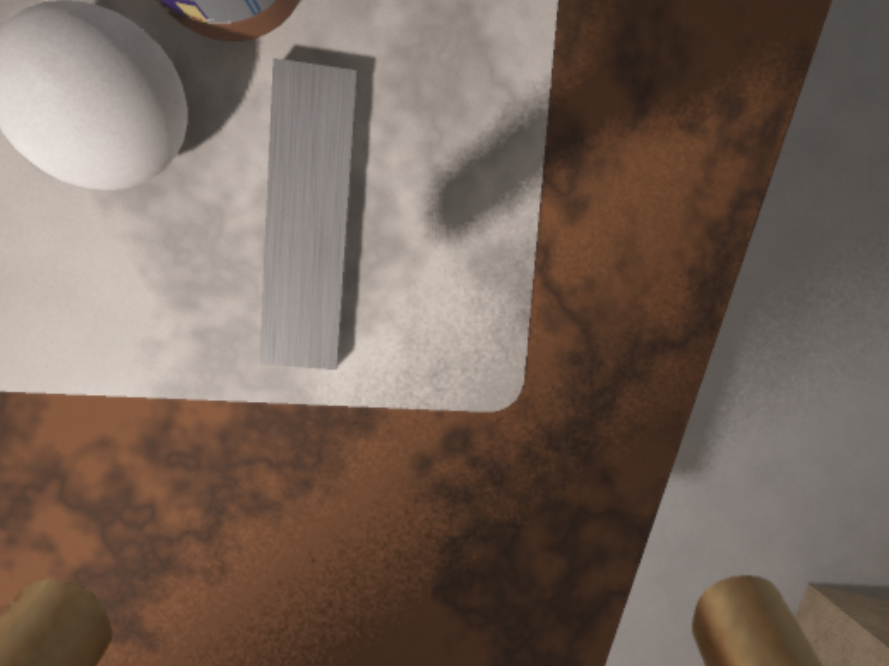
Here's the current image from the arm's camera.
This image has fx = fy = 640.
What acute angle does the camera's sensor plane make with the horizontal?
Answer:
8 deg
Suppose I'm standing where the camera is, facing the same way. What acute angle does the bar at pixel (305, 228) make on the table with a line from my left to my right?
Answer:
84 deg
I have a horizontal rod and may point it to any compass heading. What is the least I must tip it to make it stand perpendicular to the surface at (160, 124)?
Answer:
23 deg
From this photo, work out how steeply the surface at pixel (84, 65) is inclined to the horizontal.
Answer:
23 deg
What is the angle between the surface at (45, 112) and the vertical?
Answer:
69 deg
